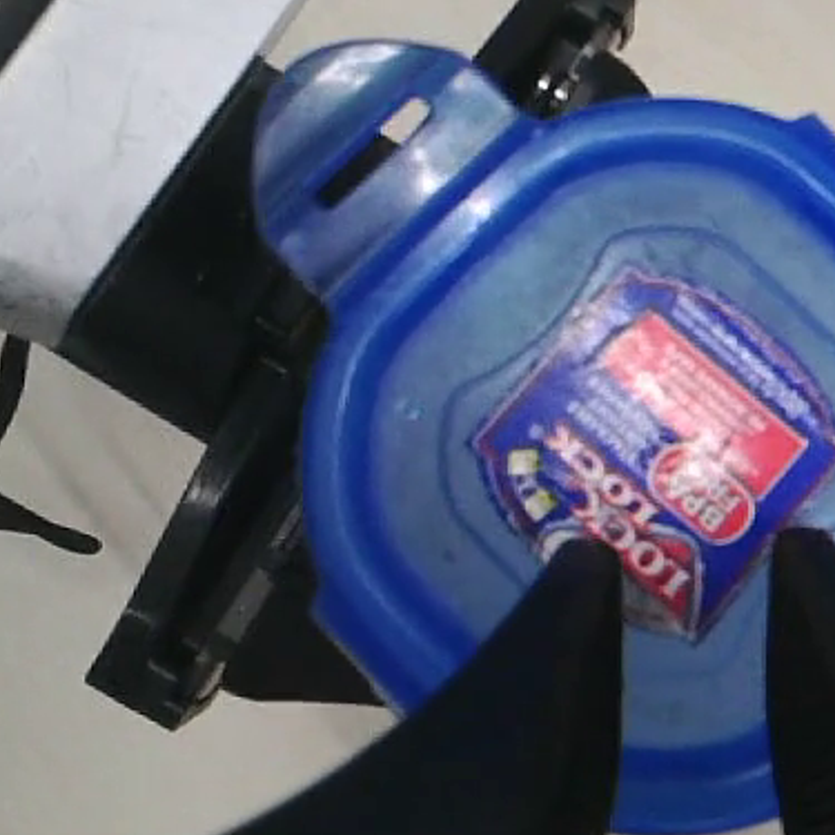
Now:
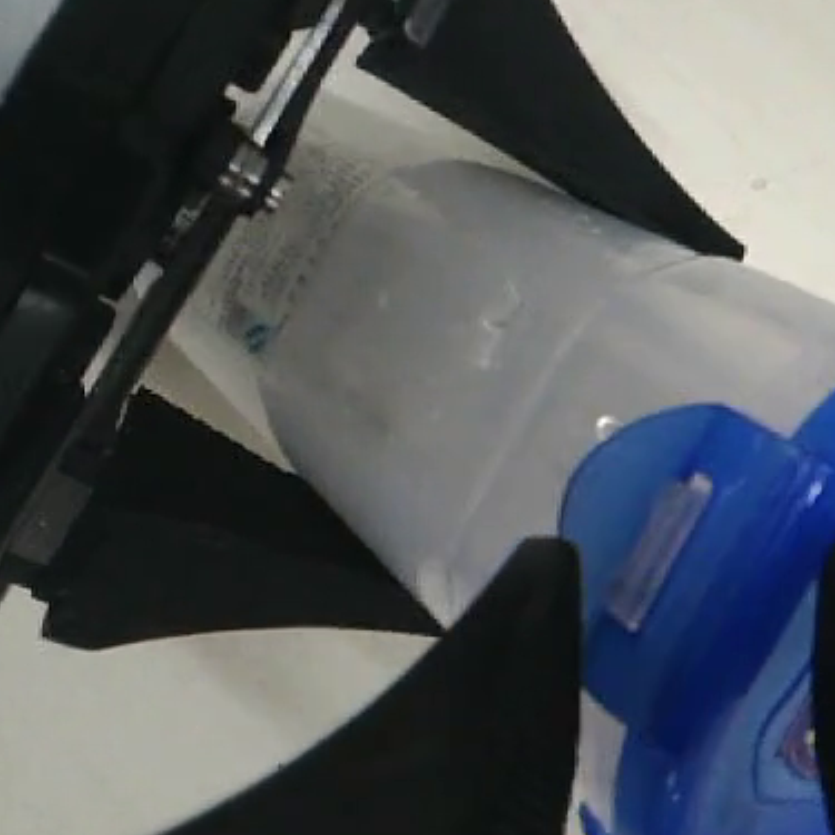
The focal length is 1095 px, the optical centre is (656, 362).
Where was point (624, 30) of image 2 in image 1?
hidden
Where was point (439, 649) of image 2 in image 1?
on the gripper
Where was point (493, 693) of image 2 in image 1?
on the gripper
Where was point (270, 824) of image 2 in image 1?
on the gripper
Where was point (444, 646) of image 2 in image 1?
on the gripper
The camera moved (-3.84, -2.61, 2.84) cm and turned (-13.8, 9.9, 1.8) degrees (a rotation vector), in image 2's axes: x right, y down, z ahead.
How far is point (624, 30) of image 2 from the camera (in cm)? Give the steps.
In image 1: hidden, so can't triangulate
Depth: about 27.9 cm
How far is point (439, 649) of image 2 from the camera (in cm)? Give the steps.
In image 1: it moves with the camera, so can't triangulate
Depth: about 9.0 cm
